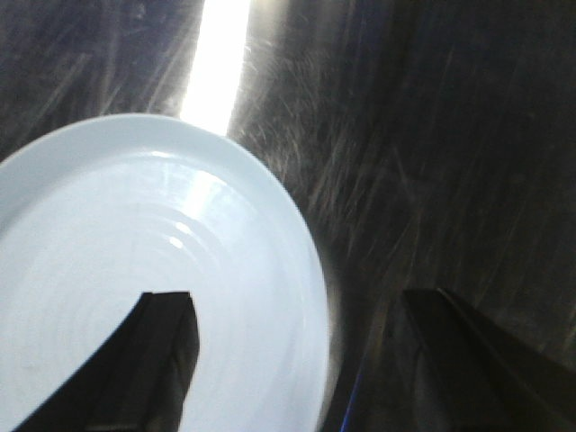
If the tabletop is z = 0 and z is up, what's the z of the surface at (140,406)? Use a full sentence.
The surface at (140,406) is 11.7 centimeters above the tabletop.

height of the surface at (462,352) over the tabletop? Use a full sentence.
The surface at (462,352) is 9.4 centimeters above the tabletop.

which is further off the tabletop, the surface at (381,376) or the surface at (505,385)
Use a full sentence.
The one that's higher is the surface at (505,385).

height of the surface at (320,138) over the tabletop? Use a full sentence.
The surface at (320,138) is 0.0 centimeters above the tabletop.

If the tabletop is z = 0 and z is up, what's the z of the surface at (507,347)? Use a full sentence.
Relative to the tabletop, the height of the surface at (507,347) is 9.7 centimeters.

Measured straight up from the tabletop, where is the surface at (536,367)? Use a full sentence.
Measured up from the tabletop, the surface at (536,367) is at 10.1 centimeters.

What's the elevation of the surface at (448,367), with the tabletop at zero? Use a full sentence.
The surface at (448,367) is 9.9 centimeters above the tabletop.

